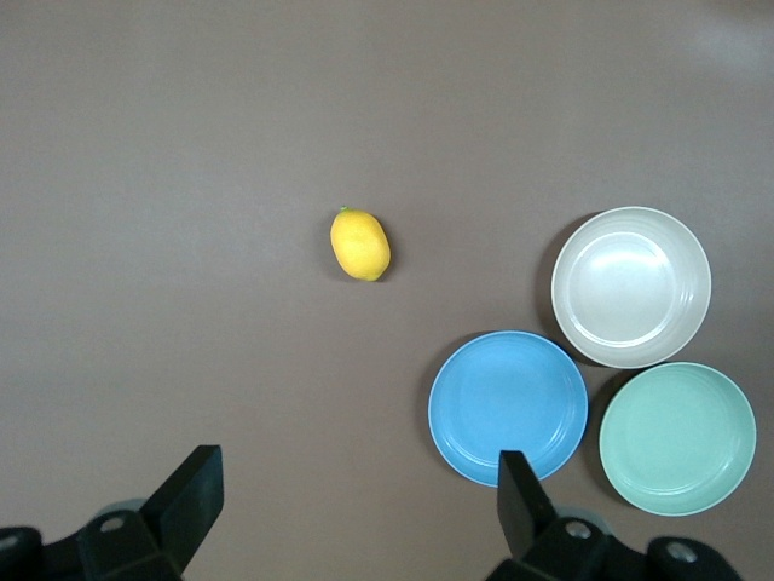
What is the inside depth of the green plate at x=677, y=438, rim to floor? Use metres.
0.015
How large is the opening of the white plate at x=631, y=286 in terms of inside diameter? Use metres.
0.184
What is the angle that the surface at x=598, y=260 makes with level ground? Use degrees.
2
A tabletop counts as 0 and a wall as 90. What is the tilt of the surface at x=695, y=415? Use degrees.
3
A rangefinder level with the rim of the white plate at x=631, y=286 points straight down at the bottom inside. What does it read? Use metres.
0.015
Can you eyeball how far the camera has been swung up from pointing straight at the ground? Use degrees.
3
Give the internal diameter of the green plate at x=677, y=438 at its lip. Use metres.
0.186
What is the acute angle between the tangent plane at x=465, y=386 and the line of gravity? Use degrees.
83
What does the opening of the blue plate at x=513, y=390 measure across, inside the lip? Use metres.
0.183
